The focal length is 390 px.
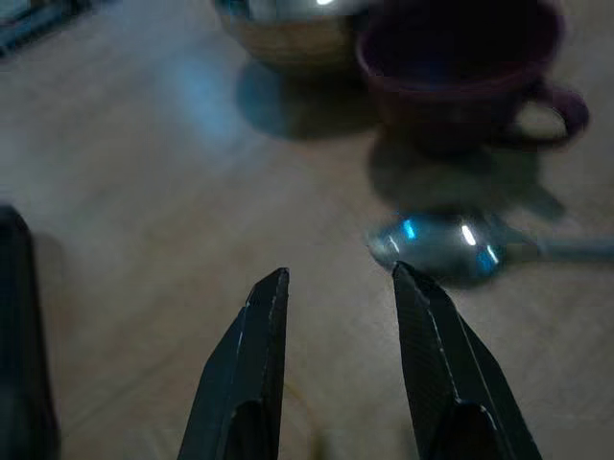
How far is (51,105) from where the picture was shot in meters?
0.388

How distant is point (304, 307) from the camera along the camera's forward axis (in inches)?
7.80

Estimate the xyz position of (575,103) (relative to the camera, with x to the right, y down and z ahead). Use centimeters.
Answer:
(11.8, -5.6, 17.3)

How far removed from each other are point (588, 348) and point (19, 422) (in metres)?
0.253

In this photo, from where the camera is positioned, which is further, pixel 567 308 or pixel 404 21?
pixel 404 21

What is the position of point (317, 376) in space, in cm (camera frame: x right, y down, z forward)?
(0.3, 6.7, 17.7)

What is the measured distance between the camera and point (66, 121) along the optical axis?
1.189 feet

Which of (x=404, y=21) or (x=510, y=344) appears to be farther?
(x=404, y=21)

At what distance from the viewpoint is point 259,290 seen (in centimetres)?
9.2

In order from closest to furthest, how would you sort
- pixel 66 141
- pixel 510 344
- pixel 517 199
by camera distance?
1. pixel 510 344
2. pixel 517 199
3. pixel 66 141

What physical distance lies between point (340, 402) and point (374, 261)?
7.0 cm

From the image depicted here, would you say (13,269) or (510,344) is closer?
(510,344)

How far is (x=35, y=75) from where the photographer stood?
1.451 ft

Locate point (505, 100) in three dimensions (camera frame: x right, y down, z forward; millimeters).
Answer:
(86, -57, 171)

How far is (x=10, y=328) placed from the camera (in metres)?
0.208

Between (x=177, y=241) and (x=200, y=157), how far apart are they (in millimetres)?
72

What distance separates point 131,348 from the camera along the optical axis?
0.684 ft

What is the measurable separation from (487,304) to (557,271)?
35mm

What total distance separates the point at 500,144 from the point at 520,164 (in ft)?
0.051

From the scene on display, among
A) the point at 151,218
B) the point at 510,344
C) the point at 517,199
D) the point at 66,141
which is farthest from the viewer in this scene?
the point at 66,141

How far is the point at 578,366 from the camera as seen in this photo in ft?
0.504

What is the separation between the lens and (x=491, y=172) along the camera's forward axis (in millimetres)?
214

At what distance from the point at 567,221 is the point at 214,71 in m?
0.293
